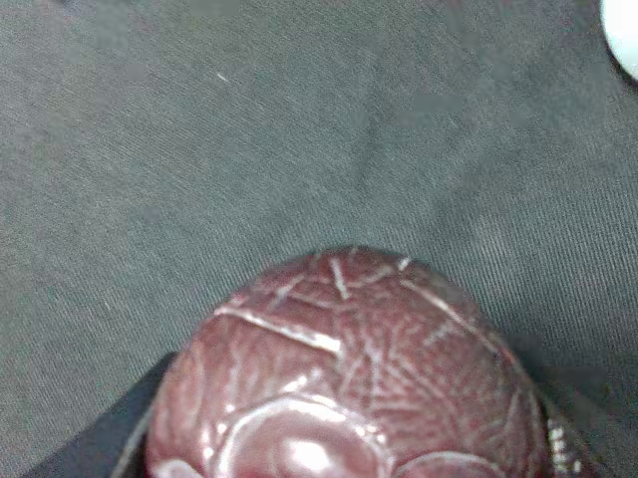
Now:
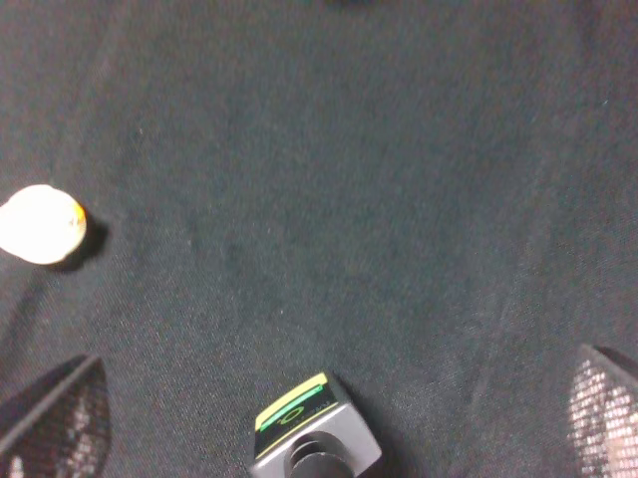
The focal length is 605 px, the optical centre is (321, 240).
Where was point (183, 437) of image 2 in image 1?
out of view
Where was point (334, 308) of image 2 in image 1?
out of view
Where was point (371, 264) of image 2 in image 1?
out of view
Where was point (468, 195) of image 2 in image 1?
out of view
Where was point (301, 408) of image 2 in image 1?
out of view
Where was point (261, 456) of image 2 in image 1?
out of view
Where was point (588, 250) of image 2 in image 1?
out of view
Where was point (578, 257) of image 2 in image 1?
out of view
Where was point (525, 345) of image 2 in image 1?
out of view
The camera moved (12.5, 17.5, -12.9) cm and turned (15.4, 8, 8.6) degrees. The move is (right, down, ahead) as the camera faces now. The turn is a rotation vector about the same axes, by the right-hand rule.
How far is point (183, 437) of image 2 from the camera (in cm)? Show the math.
Match in image 1: out of view, so can't triangulate
Depth by eye ~ 39.3 cm
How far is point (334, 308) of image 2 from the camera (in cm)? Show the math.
Match in image 1: out of view, so can't triangulate
Depth by eye ~ 40.7 cm
